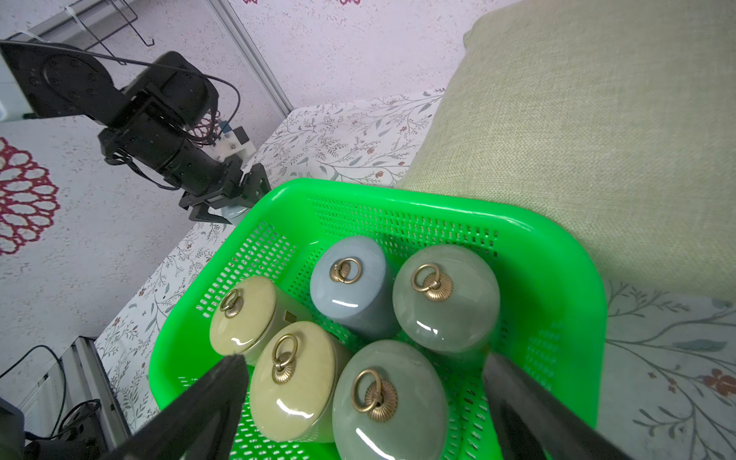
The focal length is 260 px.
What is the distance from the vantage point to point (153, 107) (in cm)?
29.4

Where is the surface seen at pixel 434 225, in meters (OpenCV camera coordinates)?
(0.068, 0.000, 0.250)

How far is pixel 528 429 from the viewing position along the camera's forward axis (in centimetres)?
7.7

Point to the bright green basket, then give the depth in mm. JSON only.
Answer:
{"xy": [438, 199], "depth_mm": 239}

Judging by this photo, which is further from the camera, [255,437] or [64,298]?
[64,298]

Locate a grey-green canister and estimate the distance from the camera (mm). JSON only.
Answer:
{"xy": [390, 402], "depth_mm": 161}

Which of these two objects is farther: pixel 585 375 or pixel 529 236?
pixel 529 236

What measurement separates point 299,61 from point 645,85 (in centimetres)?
71.3

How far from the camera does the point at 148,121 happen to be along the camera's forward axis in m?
0.292

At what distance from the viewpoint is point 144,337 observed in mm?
467

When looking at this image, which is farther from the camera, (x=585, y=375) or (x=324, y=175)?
(x=324, y=175)

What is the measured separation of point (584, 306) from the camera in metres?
0.152

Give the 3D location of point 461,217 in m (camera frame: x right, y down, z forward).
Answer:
(0.085, -0.007, 0.226)

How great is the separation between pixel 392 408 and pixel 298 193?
0.895 ft

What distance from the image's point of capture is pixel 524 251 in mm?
203

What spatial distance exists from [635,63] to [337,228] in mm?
320

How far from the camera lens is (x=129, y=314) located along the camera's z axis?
1.728ft

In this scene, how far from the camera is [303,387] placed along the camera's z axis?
7.63 inches

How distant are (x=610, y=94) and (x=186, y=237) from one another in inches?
29.40
